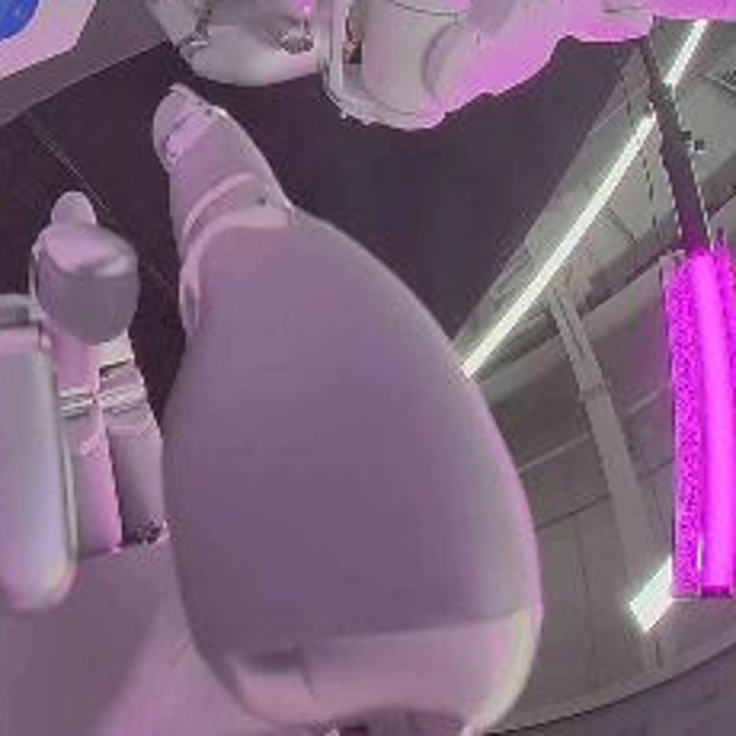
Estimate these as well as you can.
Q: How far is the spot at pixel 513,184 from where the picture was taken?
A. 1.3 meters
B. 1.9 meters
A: A. 1.3 meters
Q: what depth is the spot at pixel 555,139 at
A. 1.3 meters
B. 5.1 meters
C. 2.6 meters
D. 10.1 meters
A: A. 1.3 meters
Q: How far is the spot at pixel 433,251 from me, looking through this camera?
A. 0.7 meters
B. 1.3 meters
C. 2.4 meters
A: B. 1.3 meters
